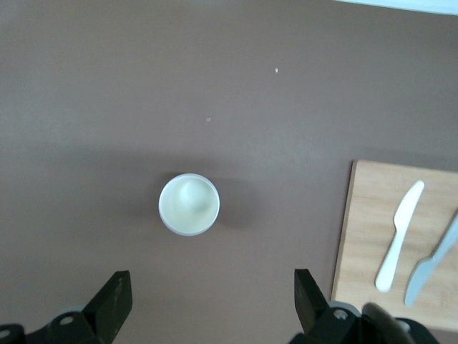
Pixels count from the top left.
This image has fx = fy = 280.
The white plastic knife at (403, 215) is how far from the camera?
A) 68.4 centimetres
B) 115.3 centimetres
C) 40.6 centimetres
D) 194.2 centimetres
C) 40.6 centimetres
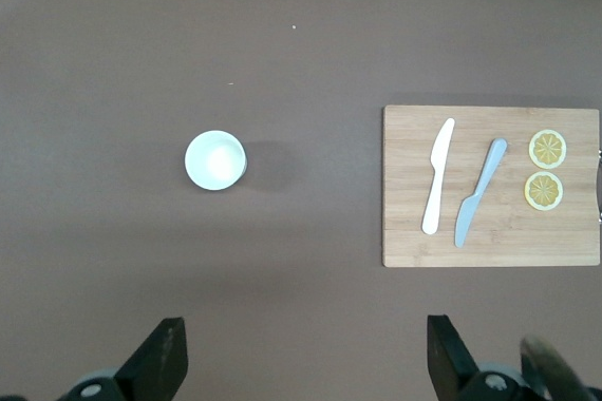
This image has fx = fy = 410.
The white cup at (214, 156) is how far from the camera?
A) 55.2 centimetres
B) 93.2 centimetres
A) 55.2 centimetres
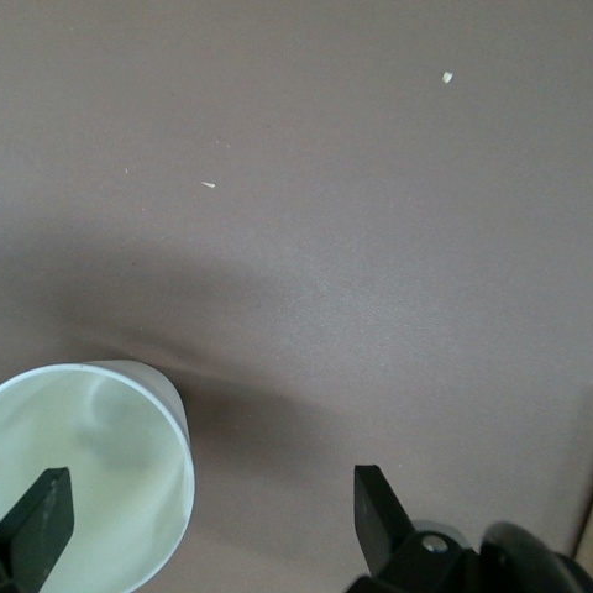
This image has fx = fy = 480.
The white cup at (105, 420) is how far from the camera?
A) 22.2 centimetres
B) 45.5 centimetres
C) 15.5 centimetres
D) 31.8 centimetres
A) 22.2 centimetres
